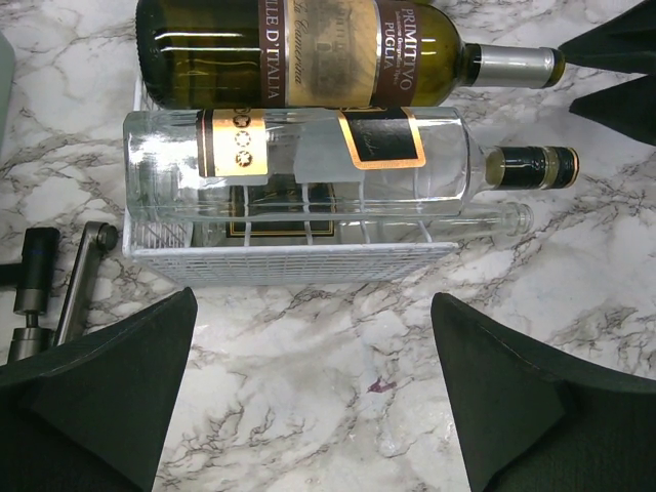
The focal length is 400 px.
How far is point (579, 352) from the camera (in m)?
0.401
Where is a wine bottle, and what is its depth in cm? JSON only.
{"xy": [210, 53], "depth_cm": 23.7}
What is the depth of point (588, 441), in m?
0.060
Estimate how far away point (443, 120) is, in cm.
23.3
